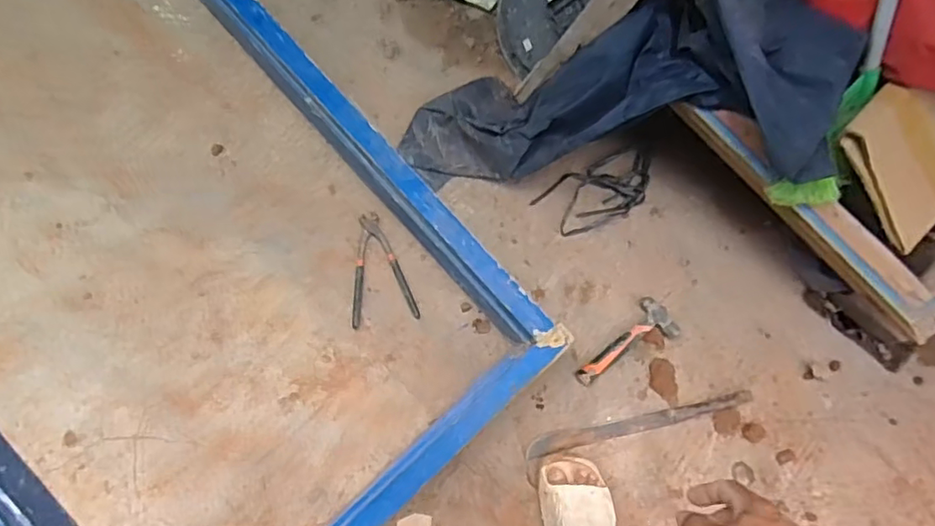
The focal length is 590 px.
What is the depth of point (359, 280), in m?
1.114
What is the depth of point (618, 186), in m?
1.125
